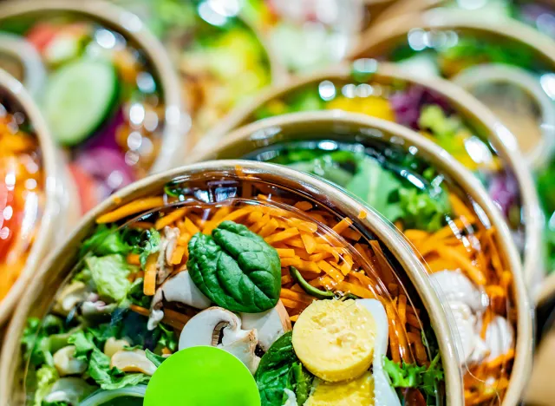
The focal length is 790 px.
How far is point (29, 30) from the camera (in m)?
0.444
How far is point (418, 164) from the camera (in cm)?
31.7
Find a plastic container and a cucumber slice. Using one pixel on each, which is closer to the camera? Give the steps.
Plastic container: pixel (422, 117), depth ≈ 35.4 cm
Cucumber slice: pixel (79, 99), depth ≈ 40.5 cm
Compare the depths: 35.4 < 40.5
Answer: plastic container
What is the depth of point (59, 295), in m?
0.298
